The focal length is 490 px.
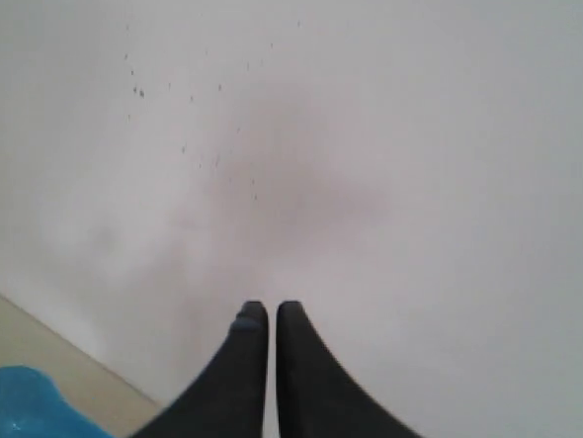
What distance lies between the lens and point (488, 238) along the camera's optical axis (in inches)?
13.09

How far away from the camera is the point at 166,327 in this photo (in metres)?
0.501

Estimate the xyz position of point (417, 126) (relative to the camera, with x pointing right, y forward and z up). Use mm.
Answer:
(85, 330, 63)

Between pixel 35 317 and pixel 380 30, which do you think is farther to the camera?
pixel 35 317

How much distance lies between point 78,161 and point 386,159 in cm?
31.4

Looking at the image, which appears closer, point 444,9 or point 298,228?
point 444,9

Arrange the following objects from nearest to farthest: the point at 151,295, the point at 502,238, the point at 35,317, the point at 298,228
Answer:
the point at 502,238, the point at 298,228, the point at 151,295, the point at 35,317

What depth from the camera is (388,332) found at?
1.275ft

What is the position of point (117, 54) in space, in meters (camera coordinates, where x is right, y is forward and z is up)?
(-0.154, 0.425, 0.145)

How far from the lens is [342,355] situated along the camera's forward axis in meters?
0.413

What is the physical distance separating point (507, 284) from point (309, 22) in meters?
0.226

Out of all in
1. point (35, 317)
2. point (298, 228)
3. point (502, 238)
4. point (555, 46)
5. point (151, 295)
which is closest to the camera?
point (555, 46)

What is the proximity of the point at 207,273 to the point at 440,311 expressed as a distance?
0.691 ft

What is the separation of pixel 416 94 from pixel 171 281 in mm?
292

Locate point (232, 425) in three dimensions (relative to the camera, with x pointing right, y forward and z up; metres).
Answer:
(-0.008, 0.067, -0.028)

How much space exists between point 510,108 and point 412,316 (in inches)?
6.52

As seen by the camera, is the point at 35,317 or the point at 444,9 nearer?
the point at 444,9

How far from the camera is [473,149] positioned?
0.318m

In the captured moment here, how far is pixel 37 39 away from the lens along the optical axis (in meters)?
0.459

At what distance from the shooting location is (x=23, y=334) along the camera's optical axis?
58.7cm

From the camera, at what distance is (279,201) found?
1.314ft

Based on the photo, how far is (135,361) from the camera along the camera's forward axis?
53.7 centimetres

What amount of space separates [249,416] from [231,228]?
363 mm
